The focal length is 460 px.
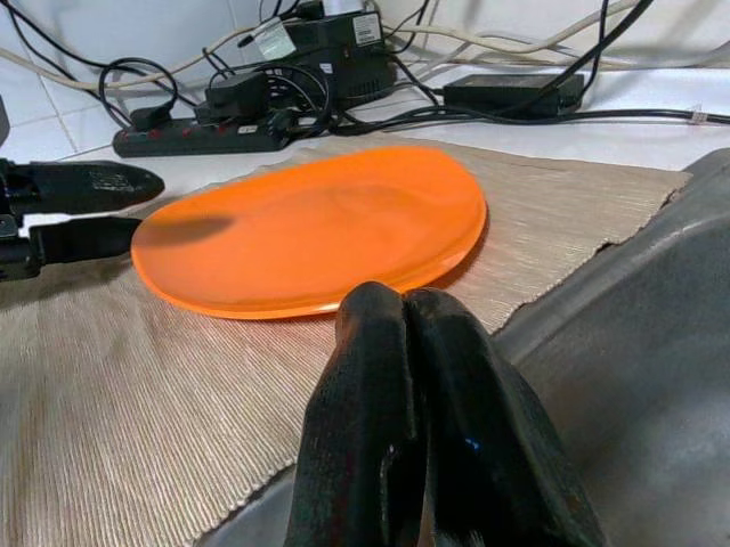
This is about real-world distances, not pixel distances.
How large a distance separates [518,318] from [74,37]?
0.703 meters

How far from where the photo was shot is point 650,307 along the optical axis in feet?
0.765

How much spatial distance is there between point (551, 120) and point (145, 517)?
17.04 inches

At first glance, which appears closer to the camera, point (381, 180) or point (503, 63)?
point (381, 180)

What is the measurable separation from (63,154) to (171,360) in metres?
0.613

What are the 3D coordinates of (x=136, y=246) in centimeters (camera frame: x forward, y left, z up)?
(28.7, 14.7, 1.3)

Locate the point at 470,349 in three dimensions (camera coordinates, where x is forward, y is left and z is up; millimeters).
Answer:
(69, -16, -13)

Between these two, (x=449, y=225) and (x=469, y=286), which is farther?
(x=449, y=225)

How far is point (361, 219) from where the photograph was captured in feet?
0.951

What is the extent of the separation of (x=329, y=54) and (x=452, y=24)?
0.516 feet

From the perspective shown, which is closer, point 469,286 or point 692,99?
point 469,286

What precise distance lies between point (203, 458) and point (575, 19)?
1.560 feet

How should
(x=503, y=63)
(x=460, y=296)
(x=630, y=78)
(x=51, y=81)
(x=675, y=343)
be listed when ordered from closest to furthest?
(x=460, y=296), (x=675, y=343), (x=630, y=78), (x=503, y=63), (x=51, y=81)

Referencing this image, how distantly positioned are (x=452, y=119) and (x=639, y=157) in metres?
0.207

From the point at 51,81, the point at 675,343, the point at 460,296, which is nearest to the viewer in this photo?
the point at 460,296

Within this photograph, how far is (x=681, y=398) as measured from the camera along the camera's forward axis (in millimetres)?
281

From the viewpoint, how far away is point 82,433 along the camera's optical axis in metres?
0.174

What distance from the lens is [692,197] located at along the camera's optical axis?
26.4 centimetres

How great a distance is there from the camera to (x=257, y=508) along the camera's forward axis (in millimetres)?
136

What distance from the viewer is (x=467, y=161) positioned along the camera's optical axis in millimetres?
363

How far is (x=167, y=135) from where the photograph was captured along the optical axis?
1.844 ft

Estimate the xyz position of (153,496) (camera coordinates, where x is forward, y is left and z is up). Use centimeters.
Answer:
(14.3, 6.8, -7.4)

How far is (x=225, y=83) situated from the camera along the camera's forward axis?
49.4 centimetres
